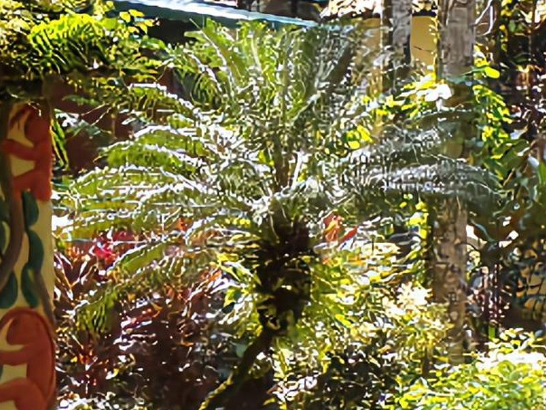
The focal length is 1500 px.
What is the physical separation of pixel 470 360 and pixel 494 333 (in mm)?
1344

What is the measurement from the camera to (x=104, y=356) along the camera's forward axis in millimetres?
10533

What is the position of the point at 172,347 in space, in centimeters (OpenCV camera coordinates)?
(-71, 100, 1061)

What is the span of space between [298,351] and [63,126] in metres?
2.59

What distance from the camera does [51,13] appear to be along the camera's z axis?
687 cm

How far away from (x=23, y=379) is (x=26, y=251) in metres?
0.62

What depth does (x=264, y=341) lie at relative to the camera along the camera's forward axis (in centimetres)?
920

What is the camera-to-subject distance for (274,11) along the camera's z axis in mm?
25818

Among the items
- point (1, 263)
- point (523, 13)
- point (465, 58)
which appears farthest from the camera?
point (523, 13)

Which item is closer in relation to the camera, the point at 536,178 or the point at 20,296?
the point at 20,296

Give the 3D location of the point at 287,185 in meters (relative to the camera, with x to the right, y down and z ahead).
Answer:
(0.09, -0.12, 9.45)

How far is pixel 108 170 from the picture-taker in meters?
9.68

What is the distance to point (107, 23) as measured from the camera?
22.8 feet

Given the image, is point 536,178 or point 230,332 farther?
point 536,178

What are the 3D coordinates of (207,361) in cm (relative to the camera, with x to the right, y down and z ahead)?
(-47, 111, 1069)

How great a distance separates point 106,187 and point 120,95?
5.17 ft

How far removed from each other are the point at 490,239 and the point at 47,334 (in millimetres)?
7391

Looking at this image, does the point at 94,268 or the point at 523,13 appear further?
the point at 523,13

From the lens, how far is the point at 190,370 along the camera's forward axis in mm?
10598

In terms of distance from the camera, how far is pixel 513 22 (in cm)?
2248

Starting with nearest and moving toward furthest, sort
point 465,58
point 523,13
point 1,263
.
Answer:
point 1,263, point 465,58, point 523,13

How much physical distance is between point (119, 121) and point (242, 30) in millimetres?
5263

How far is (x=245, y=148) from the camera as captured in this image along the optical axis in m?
9.47
